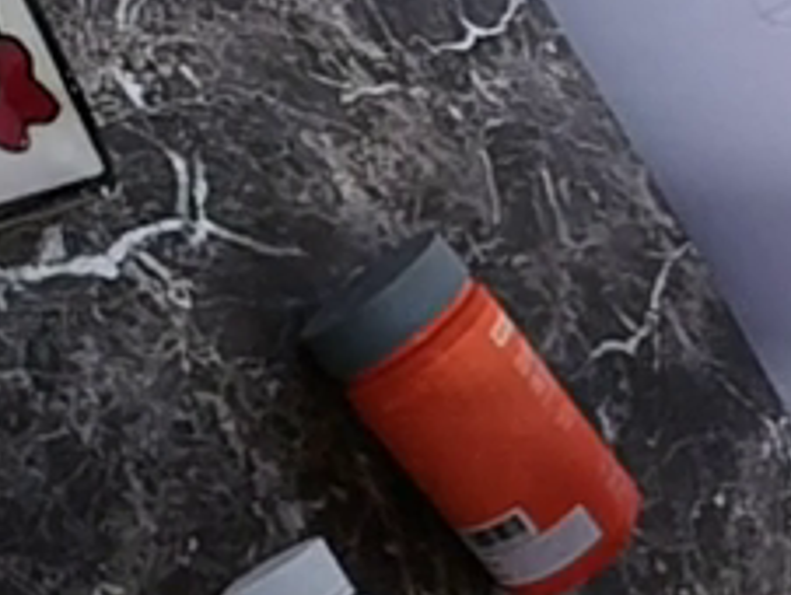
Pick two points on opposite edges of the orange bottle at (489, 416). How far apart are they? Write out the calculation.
Physical size ≈ 5.0 cm
Edges: (412, 475), (549, 371)
Size in the image = √((549 − 412)² + (475 − 371)²) = 172 px
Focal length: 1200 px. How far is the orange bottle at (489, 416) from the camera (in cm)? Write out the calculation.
Distance from the camera = focal length × physical size ÷ size in the image = 1200 × 5.0 ÷ 172 = 34.9 cm
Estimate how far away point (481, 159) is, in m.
0.520
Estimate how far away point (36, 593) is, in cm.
24.4
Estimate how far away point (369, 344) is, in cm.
33.4
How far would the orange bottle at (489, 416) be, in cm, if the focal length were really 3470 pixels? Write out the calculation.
Distance from the camera = focal length × physical size ÷ size in the image = 3470 × 5.0 ÷ 172 = 100.9 cm
